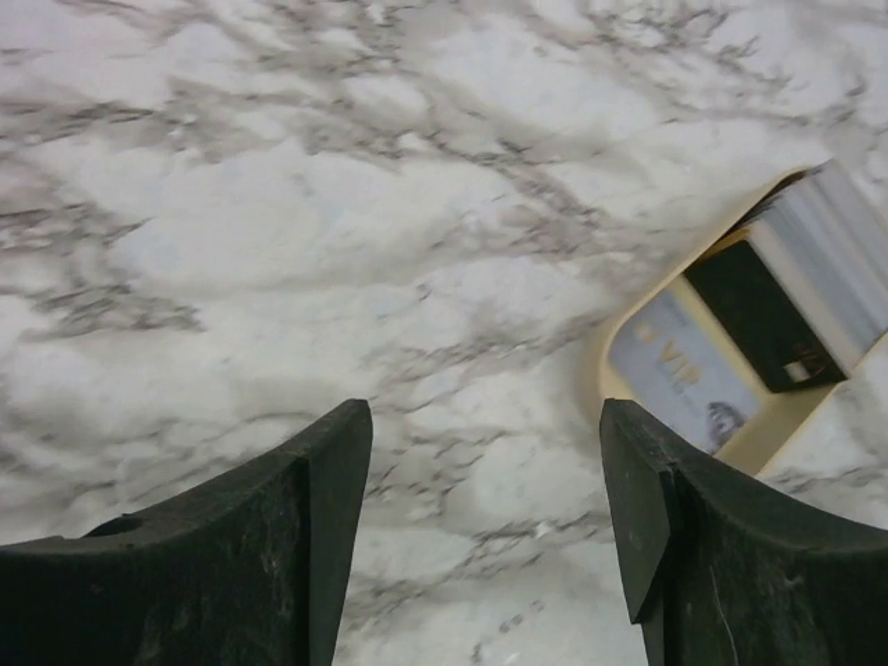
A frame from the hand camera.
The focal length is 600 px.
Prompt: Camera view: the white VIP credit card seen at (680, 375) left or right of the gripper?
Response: Right

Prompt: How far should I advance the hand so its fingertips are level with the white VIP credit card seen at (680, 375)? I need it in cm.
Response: 10.8 centimetres

